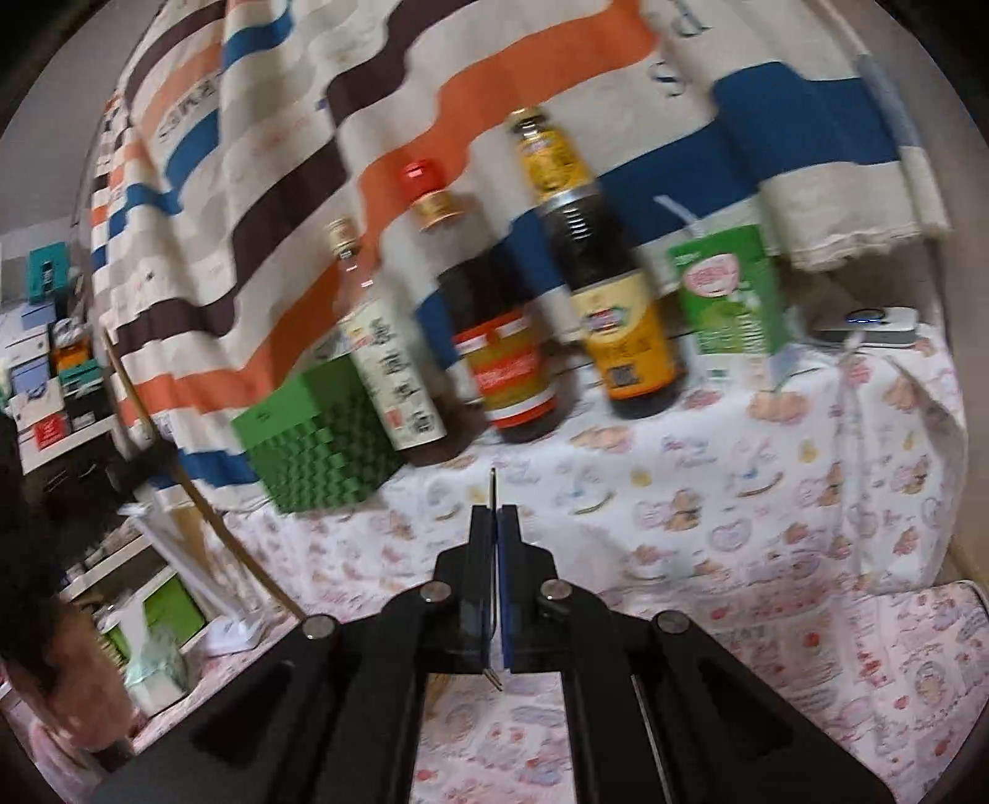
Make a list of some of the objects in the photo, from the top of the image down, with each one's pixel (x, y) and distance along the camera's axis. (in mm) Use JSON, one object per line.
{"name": "red capped sauce bottle", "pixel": [483, 293], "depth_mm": 285}
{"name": "green drink carton", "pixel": [730, 298], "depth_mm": 201}
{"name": "yellow labeled sauce bottle", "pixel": [615, 304], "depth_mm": 232}
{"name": "white labeled glass bottle", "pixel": [379, 337], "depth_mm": 322}
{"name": "green woven basket", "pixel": [319, 440], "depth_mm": 323}

